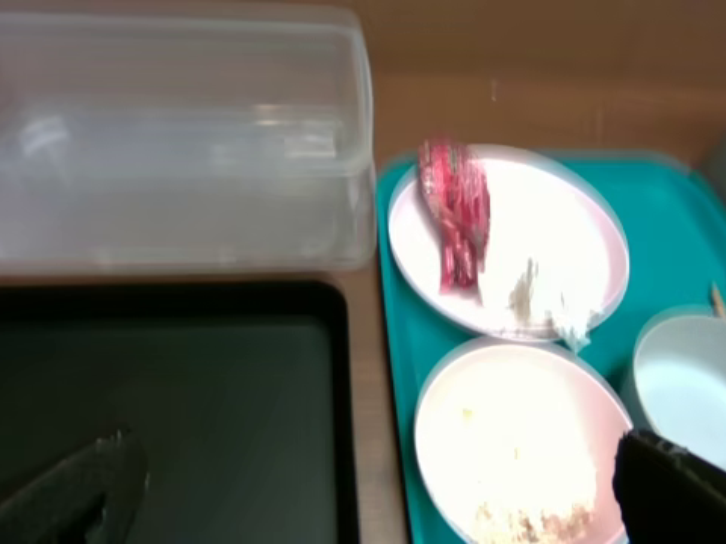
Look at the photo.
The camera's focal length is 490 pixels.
Horizontal direction the crinkled red wrapper at [449, 166] must be moved in the image to align with the gripper: left.
Side of the gripper the plate at [551, 212] is on (as seen in the image): right
